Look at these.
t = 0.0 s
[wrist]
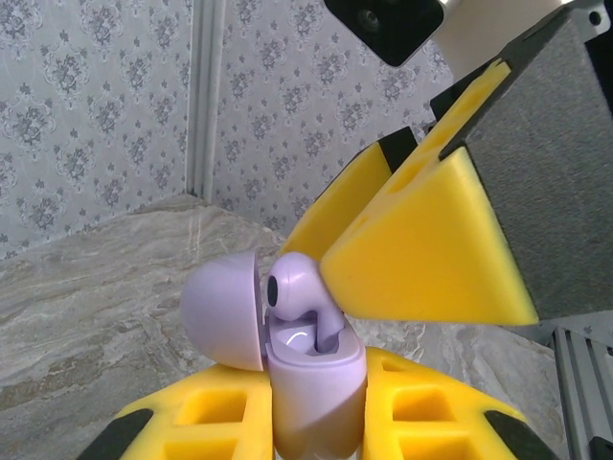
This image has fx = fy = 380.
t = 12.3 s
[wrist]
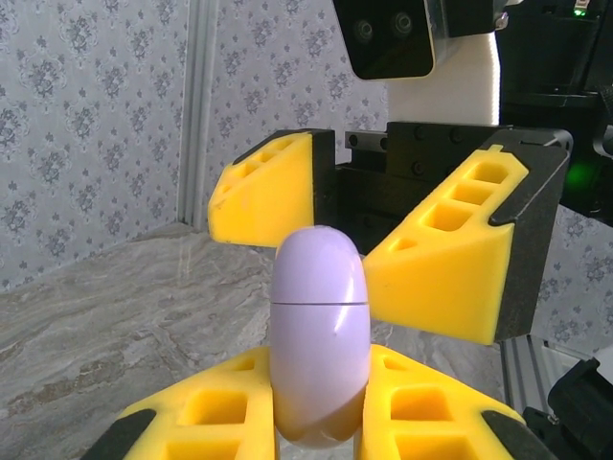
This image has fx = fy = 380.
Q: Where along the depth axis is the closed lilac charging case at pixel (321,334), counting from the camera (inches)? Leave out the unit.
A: 2.7
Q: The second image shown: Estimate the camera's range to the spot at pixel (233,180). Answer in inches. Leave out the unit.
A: 6.4
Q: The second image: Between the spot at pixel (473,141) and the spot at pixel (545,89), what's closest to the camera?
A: spot at pixel (473,141)
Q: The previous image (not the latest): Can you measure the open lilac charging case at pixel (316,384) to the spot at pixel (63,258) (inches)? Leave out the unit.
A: 22.3
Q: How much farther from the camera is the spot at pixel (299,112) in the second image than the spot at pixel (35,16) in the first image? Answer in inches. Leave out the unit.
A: 12.2
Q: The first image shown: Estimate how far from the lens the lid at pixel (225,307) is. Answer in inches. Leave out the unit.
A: 2.7
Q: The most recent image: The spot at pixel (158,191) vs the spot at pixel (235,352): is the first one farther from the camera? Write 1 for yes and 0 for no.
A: 1
